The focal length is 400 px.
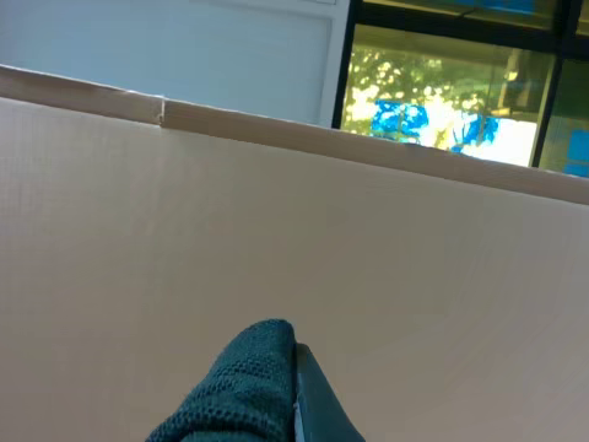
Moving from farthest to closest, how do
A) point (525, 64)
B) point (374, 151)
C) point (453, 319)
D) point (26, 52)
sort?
point (525, 64) → point (26, 52) → point (453, 319) → point (374, 151)

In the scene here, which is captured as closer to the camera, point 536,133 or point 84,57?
point 84,57

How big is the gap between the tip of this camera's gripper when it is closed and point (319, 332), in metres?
0.43

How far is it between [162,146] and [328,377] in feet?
1.18

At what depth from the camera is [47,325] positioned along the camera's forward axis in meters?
0.49

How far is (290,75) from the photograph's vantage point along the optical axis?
207.5 cm

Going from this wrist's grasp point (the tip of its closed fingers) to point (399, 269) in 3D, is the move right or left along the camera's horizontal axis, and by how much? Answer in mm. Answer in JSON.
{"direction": "right", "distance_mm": 134}

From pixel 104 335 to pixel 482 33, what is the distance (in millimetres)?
2425

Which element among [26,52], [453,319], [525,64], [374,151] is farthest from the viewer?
[525,64]

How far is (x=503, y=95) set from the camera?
90.66 inches

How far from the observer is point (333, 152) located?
472mm

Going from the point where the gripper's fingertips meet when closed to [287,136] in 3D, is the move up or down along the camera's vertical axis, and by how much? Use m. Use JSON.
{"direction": "up", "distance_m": 0.132}

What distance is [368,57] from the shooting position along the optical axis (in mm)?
2206

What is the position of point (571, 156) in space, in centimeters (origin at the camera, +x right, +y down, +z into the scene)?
(164.5, -38.3, 237.1)

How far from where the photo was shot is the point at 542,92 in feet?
7.57

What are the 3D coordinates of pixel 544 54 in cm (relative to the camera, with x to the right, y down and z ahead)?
(141.7, -94.5, 226.1)

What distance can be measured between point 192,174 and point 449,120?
2174mm

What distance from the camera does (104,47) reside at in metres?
2.00

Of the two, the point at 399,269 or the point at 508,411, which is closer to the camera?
the point at 399,269

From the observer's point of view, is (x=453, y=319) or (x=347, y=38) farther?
(x=347, y=38)

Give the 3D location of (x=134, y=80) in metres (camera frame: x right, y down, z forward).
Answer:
(-0.830, -0.728, 2.038)

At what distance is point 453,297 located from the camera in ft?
1.68

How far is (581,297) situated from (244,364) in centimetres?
59.4

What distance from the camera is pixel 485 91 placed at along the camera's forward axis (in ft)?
7.52

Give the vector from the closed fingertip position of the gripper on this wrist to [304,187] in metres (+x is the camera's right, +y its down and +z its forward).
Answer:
(0.015, -0.074, 0.382)

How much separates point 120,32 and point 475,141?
2.04 m

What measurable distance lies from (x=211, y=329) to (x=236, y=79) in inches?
70.94
